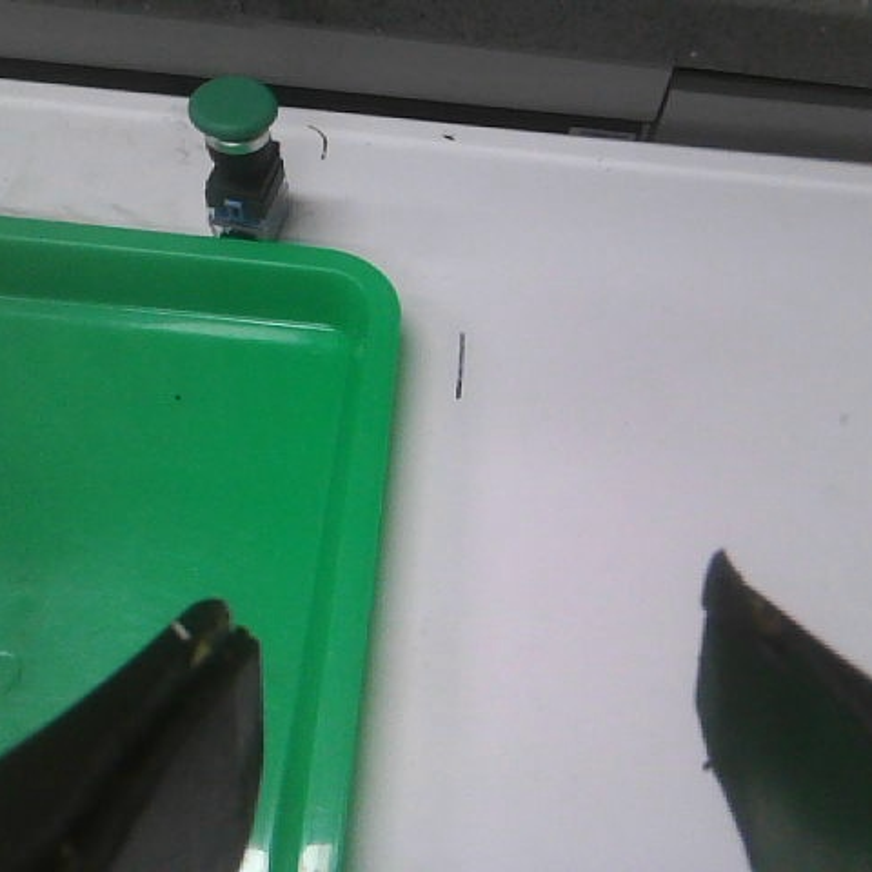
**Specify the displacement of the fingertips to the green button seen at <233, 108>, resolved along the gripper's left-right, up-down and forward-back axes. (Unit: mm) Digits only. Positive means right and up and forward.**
-101, 59, 309

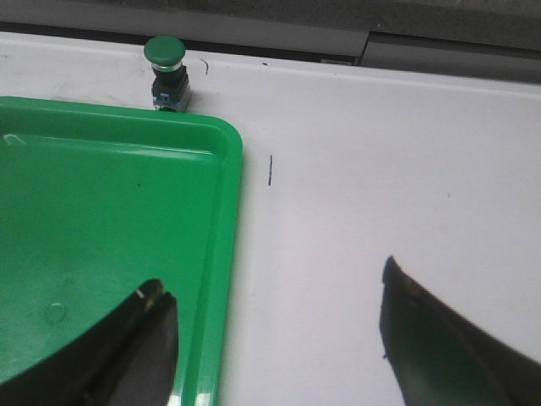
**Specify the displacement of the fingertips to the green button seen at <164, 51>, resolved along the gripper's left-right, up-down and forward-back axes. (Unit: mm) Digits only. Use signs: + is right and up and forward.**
-101, 58, 308

